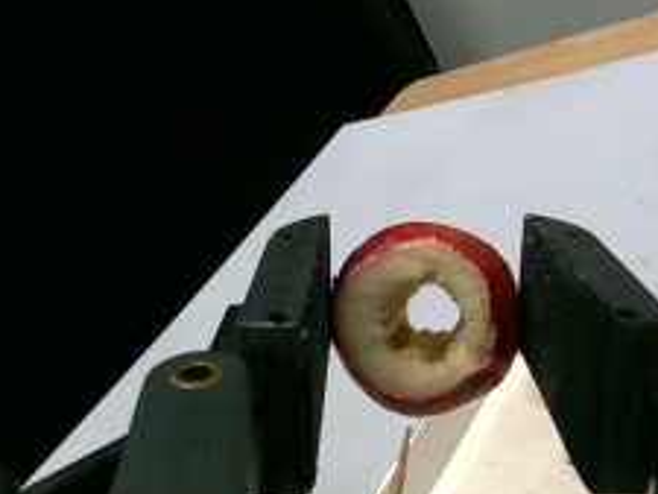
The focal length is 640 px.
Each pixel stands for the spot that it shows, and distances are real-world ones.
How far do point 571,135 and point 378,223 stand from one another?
14.0 cm

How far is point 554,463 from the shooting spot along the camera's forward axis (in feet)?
0.71

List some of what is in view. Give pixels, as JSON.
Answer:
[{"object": "red cored fruit ring", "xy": [428, 317]}]

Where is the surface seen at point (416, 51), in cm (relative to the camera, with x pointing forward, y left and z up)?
(135.9, -19.3, 42.6)

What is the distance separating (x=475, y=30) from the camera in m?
1.72

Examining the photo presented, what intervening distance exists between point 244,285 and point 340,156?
0.16m

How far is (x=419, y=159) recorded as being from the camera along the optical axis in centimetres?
47.3

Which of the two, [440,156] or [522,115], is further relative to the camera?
[440,156]

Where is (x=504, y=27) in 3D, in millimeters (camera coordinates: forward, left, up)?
(1654, -472, 588)

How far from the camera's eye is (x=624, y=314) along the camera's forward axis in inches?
2.69

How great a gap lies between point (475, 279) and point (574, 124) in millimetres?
326

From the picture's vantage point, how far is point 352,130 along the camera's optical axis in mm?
622

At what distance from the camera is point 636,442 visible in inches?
2.75

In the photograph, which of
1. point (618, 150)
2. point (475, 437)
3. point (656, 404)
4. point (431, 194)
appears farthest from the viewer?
point (431, 194)

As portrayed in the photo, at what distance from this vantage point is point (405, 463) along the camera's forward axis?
24.3 cm

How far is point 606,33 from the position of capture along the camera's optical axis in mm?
473

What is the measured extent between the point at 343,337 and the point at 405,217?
1.115 ft

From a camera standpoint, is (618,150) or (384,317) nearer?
(384,317)
